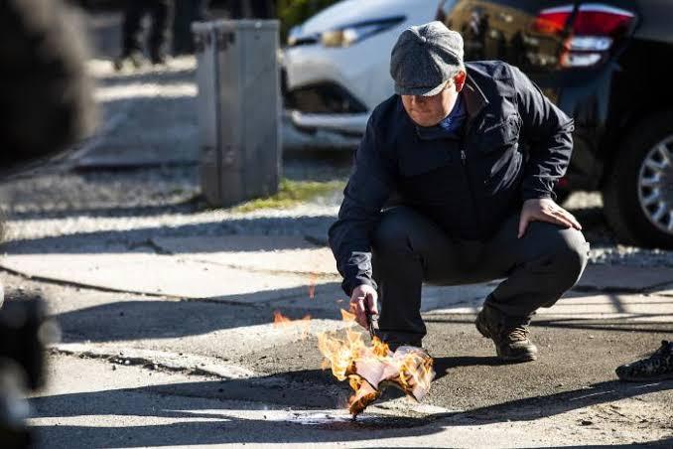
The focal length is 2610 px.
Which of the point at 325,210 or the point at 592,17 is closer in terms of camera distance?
the point at 592,17

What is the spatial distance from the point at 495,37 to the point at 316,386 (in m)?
5.36

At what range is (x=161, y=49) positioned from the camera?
1388 inches

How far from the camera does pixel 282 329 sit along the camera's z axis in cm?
1193

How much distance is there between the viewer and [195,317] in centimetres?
1245

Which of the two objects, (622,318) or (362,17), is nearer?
(622,318)

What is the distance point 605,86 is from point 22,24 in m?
10.6

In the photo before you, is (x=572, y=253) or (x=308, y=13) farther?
(x=308, y=13)

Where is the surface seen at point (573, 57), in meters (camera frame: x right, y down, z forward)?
(1.31, -0.93, 14.45)

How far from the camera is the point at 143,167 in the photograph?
75.2ft

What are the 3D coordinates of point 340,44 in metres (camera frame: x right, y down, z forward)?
(0.04, -1.45, 21.00)

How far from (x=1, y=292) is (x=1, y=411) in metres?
1.92

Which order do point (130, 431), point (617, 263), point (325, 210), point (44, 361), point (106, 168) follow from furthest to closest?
point (106, 168)
point (325, 210)
point (617, 263)
point (130, 431)
point (44, 361)

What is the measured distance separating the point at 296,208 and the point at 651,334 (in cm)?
705

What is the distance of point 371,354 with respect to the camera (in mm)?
9469

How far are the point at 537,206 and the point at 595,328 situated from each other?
1886 mm

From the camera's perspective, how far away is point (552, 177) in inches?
397

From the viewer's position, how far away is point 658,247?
588 inches

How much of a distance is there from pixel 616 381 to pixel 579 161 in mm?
4770

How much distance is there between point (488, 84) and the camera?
9930mm

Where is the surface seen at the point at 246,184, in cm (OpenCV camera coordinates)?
(-64, -29, 1858)

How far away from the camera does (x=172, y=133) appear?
86.7 ft

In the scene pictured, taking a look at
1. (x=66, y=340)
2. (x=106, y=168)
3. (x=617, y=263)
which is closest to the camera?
(x=66, y=340)
